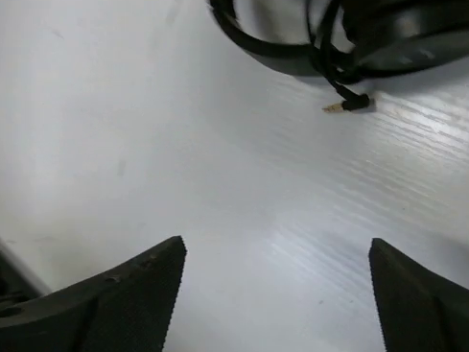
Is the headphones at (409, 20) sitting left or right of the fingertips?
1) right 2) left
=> 1
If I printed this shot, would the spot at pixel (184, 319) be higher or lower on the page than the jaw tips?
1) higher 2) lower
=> 2
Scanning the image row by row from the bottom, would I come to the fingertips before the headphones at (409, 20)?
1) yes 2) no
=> 1
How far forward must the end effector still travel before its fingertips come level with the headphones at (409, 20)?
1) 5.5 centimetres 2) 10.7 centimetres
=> 1
